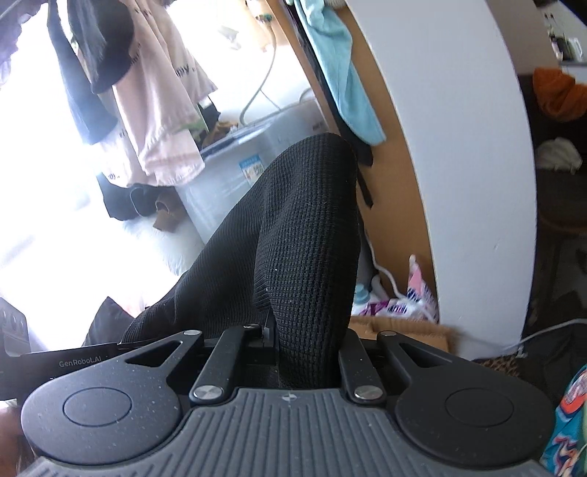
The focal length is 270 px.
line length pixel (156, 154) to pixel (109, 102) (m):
0.341
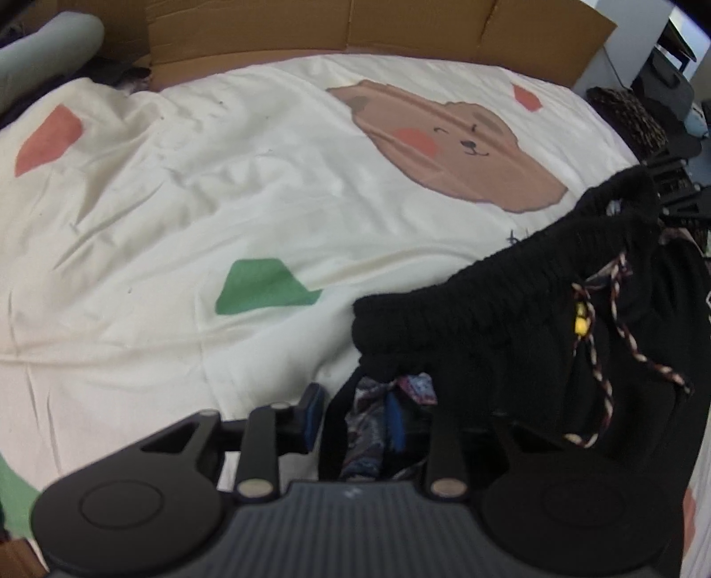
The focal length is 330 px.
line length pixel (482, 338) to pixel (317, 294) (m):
0.090
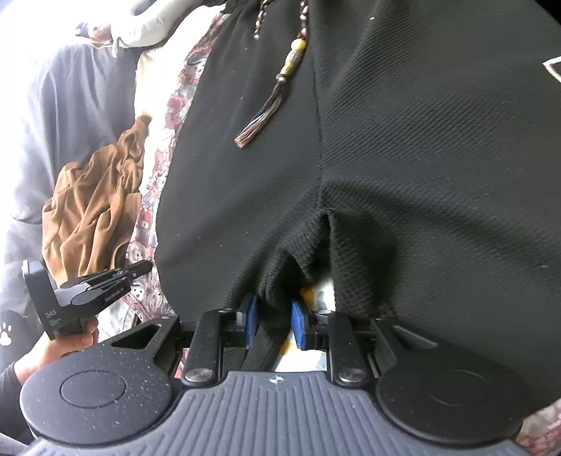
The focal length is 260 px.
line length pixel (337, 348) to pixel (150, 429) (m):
0.054
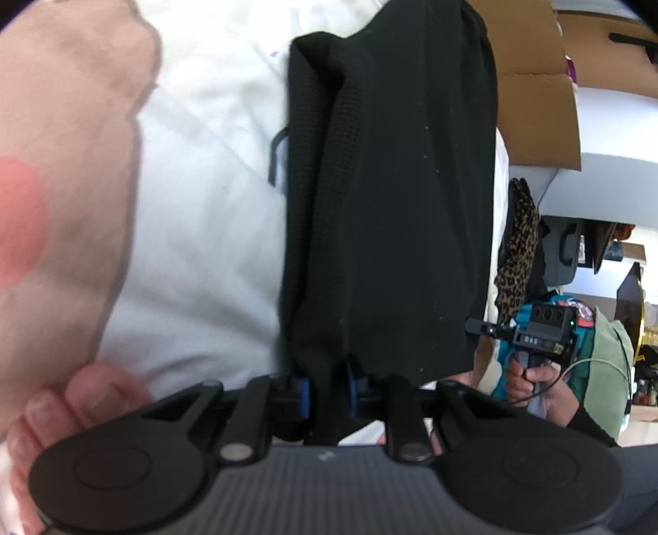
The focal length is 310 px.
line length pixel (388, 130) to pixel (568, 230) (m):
0.857
